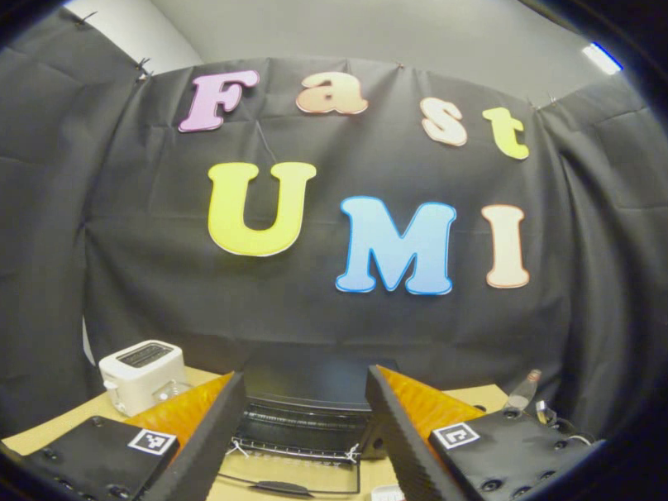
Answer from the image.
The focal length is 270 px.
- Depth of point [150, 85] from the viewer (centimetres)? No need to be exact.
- In this image, the depth of point [150, 85] is roughly 75 cm.
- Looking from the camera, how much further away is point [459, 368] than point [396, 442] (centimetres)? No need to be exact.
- Along the optical axis, point [459, 368] is offset behind point [396, 442] by 66 cm.
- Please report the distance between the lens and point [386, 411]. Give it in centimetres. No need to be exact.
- The camera sees point [386, 411] at a depth of 10 cm.
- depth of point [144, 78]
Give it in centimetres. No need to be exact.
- Point [144, 78] has a depth from the camera of 74 cm.
